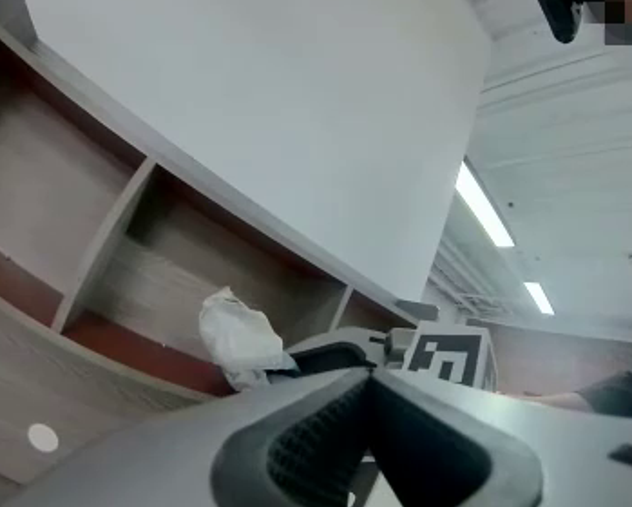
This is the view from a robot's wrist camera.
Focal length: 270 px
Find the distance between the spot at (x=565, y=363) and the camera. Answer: 3483 mm.
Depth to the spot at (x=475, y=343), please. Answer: 171 mm.
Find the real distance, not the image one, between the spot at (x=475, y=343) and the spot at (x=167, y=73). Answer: 557 mm.
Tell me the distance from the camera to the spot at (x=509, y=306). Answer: 4461 mm.
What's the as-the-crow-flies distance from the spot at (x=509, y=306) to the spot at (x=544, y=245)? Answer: 2563 mm.
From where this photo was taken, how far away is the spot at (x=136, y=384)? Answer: 377 mm.
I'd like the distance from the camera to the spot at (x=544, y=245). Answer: 2482 mm.
